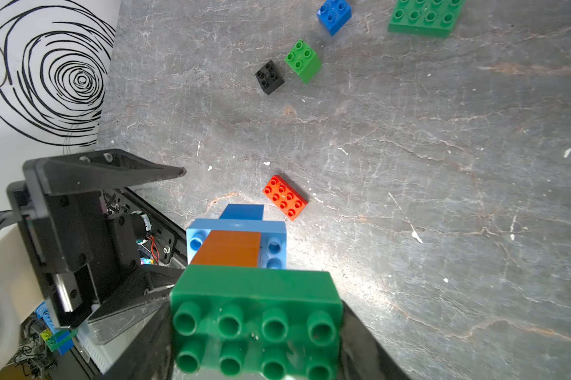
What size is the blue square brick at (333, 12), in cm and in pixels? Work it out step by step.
True size: about 3.6 cm
Edges: (324, 3), (344, 23)
Size in the image = sqrt((344 - 324)^2 + (23 - 3)^2) = 28 px
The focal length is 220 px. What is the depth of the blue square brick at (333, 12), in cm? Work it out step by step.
Distance from the camera = focal length * true size / size in the image = 220 * 3.6 / 28 = 28.3 cm
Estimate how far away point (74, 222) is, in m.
0.151
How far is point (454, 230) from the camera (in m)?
0.263
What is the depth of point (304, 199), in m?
0.343
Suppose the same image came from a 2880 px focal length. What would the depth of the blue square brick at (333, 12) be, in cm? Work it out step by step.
Distance from the camera = focal length * true size / size in the image = 2880 * 3.6 / 28 = 370.3 cm
